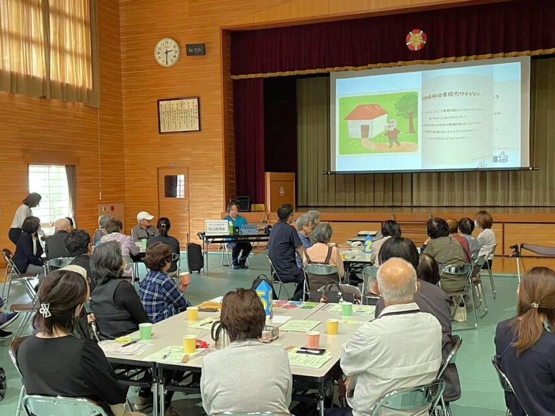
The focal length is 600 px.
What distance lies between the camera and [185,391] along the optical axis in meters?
3.02

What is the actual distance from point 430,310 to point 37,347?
201 cm

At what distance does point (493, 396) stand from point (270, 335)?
6.54ft

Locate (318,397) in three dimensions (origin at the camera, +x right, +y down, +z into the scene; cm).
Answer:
(19, 88, 278)

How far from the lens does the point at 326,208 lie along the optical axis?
15.4m

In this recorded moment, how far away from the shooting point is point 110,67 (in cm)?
1388

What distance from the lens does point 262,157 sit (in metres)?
14.0

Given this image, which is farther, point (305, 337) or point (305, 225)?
point (305, 225)

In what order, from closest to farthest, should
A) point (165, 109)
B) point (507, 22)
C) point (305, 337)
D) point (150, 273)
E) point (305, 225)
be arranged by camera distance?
point (305, 337) < point (150, 273) < point (305, 225) < point (507, 22) < point (165, 109)

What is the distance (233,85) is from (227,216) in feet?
14.1

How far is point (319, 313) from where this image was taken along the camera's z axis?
3.99m

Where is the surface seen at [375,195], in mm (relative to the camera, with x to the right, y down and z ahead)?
(2519, -324, 15623)

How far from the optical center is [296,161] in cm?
1631

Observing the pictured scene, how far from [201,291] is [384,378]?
6.04m

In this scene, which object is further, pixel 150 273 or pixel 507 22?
pixel 507 22

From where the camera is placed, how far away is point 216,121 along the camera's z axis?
13.5 m

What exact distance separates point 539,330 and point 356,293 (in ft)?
7.23

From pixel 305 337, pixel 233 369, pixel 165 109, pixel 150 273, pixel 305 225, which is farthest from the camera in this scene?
pixel 165 109

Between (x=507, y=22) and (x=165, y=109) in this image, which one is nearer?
(x=507, y=22)

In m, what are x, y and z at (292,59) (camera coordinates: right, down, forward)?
(0.31, -3.24, 13.19)

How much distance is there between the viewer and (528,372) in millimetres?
2552

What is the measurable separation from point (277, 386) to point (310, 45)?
37.7ft

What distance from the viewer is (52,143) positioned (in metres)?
12.1
